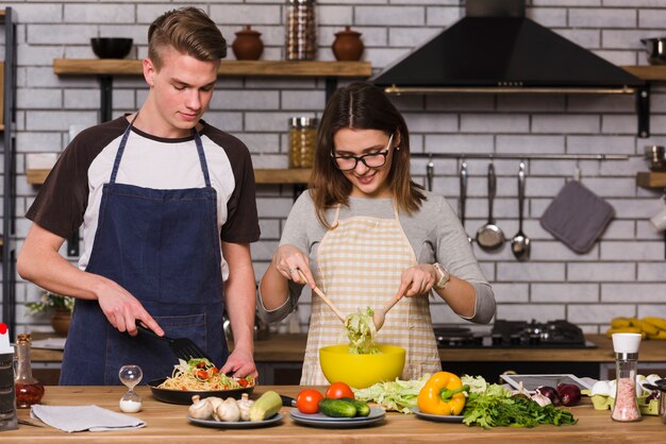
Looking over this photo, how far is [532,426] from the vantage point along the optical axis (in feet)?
7.60

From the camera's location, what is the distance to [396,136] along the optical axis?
3.11 meters

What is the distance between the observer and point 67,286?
2.90m

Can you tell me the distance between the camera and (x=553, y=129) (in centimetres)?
521

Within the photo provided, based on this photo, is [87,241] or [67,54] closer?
[87,241]

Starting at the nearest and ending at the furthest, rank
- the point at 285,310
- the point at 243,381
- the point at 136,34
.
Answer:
the point at 243,381 → the point at 285,310 → the point at 136,34

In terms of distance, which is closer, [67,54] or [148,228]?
[148,228]

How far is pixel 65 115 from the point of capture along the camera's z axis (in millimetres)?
5113

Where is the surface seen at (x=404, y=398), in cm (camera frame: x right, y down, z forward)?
(17, 42, 247)

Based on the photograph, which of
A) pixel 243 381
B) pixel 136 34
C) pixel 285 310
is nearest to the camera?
pixel 243 381

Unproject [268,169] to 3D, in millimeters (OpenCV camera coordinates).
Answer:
(-306, -250, 4957)

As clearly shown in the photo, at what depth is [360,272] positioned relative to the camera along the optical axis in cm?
312

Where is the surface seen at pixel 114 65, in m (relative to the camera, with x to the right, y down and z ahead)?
(-1.02, -0.73, 4.88)

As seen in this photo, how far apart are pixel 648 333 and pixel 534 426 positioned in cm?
290

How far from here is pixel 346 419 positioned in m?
2.27

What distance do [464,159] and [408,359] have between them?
88.1 inches

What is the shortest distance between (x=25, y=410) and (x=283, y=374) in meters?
2.12

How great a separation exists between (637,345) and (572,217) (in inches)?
111

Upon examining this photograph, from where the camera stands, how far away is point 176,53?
283cm

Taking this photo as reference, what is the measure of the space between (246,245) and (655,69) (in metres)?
2.70

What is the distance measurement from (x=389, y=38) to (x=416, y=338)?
2404 mm

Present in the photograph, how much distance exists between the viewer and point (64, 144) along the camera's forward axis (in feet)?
16.8

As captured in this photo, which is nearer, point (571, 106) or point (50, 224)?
point (50, 224)
